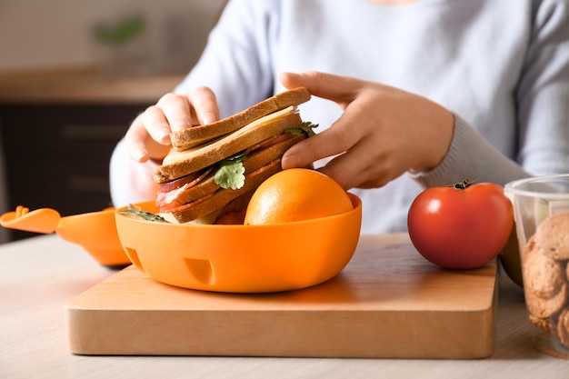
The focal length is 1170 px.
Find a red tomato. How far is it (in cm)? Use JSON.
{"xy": [461, 224], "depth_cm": 86.1}
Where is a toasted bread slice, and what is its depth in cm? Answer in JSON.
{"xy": [225, 146], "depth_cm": 84.8}
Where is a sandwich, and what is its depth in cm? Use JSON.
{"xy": [227, 160], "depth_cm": 85.4}
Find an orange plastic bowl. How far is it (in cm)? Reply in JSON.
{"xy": [241, 252], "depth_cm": 80.5}
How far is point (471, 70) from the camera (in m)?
1.283
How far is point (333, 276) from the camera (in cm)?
85.5
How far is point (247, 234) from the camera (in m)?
0.802
